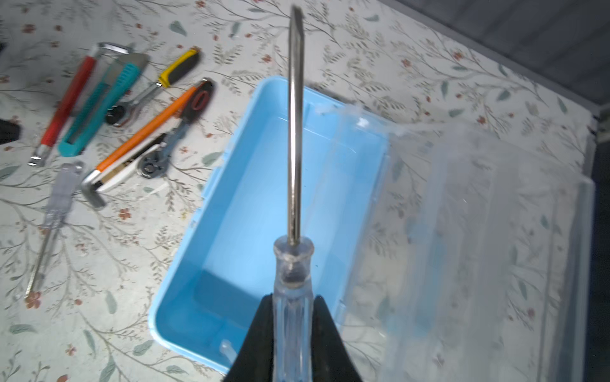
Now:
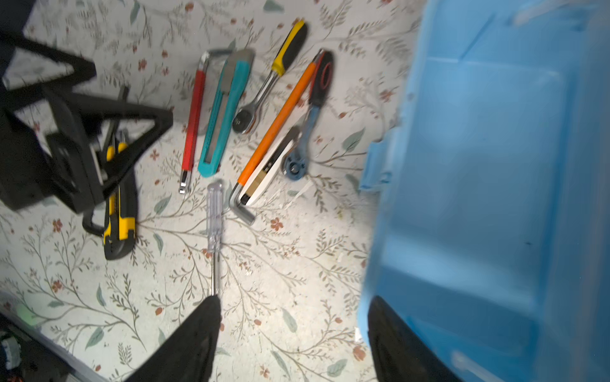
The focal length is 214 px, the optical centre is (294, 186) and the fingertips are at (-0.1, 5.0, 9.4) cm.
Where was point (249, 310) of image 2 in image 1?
[73, 290]
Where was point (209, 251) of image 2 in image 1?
[44, 227]
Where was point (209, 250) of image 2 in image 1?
[44, 226]
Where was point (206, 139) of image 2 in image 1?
[76, 121]
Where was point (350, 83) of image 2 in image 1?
[222, 112]
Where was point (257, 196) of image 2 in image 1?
[112, 185]
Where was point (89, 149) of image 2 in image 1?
out of view
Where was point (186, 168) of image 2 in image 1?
[44, 142]
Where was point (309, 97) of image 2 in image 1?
[181, 113]
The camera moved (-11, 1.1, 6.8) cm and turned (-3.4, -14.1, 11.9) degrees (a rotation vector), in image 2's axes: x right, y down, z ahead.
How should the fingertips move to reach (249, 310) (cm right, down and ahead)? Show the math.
Same point in image 1: (73, 290)
Lens distortion: small
Corrected for the turn = (73, 290) rotated by (3.4, 14.1, -11.9) degrees = (183, 289)
Parallax in x = 183 - 249 = -66 px
Pixels from centre = 183 - 294 = -111 px
Depth = (focal length * move right - pixels from centre * move ahead) / parallax = (214 * (-11) - (-111) * 6.8) / (-66) = (-2354 - (-754.8)) / (-66) = -1599.2 / (-66) = 24.2 cm
Right of the camera ≈ -5.0 cm
Down from the camera ≈ 13.1 cm
From the fingertips = (right, down, depth) - fingertips = (-5.0, 13.1, 24.2) - (-0.1, 5.0, 9.4) = (-4.9, 8.1, 14.8) cm
Would the fingertips close on that exact spot? no
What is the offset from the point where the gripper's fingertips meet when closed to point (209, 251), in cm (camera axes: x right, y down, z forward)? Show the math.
Same point in image 1: (44, 227)
Lens distortion: small
Corrected for the turn = (44, 227) rotated by (3.4, 14.1, -11.9) degrees = (153, 242)
Parallax in x = 153 - 209 = -56 px
Pixels from centre = 153 - 294 = -141 px
Depth = (focal length * move right - pixels from centre * move ahead) / parallax = (214 * (-11) - (-141) * 6.8) / (-56) = (-2354 - (-958.8)) / (-56) = -1395.2 / (-56) = 24.9 cm
Right of the camera ≈ -9.8 cm
Down from the camera ≈ 7.0 cm
From the fingertips = (right, down, depth) - fingertips = (-9.8, 7.0, 24.9) - (-0.1, 5.0, 9.4) = (-9.7, 2.0, 15.5) cm
Would the fingertips close on that exact spot? no
